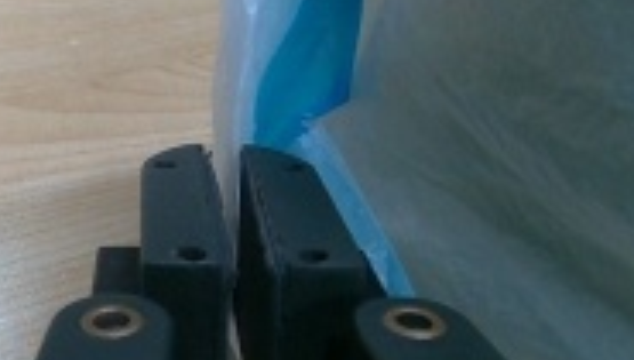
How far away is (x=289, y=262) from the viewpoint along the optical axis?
0.08m

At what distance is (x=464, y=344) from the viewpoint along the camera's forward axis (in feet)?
0.25

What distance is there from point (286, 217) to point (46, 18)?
0.582 feet

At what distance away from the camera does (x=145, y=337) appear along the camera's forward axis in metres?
0.07

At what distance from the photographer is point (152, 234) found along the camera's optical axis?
0.297 feet

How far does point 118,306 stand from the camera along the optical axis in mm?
76

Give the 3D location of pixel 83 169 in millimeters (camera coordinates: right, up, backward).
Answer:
(-69, 3, -213)

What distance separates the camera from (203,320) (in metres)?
0.09

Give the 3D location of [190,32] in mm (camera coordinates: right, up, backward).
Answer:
(-47, 53, -270)

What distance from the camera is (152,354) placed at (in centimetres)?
6.9

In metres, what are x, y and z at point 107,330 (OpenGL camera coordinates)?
(-0.021, -0.015, -0.073)

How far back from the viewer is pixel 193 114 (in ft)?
0.81

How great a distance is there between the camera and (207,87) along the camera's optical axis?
0.846 feet
